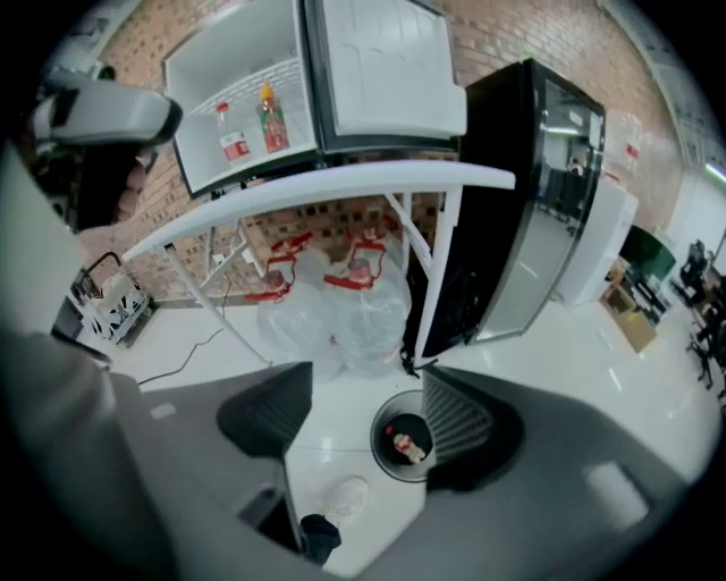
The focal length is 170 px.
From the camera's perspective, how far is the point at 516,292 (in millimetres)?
512

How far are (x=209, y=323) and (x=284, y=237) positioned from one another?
0.901 meters

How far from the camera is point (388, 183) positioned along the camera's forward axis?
0.161 metres

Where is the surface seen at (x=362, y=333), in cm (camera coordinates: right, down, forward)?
(-1.0, 13.1, 44.9)

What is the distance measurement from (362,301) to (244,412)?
37.6 cm

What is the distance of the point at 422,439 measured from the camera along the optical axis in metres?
0.453

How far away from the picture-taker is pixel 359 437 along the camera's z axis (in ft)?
1.735

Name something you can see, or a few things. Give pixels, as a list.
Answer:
- tall black cabinet [523, 205]
- bin [391, 423]

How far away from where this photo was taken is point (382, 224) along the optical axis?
2.310ft

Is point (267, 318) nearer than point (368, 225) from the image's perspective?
Yes

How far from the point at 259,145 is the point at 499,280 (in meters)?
0.801

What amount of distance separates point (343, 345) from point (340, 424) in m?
0.370

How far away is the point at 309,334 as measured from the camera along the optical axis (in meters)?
0.490

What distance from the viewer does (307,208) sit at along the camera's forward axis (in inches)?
29.18

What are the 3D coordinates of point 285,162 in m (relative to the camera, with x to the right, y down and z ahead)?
(-0.174, -0.260, 0.302)

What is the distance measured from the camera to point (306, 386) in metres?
0.087

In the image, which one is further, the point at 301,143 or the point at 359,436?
the point at 359,436

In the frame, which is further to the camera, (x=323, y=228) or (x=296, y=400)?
(x=323, y=228)
